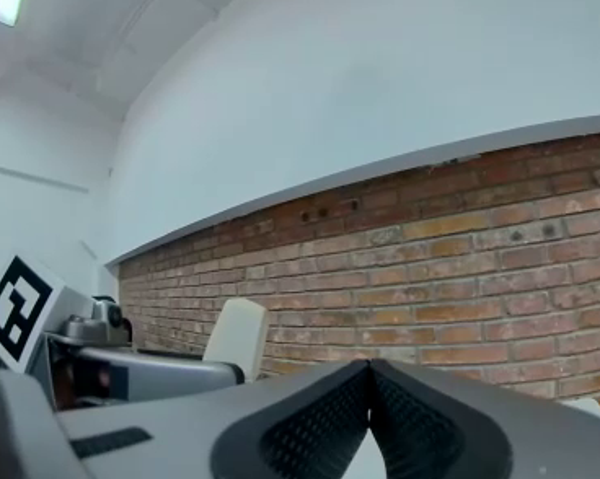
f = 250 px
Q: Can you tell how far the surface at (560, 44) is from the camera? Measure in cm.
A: Roughly 28.7cm.
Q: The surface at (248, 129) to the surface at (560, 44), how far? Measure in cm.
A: Estimated: 102.7cm.
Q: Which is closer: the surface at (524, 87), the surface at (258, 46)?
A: The surface at (524, 87).
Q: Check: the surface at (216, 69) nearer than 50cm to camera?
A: no
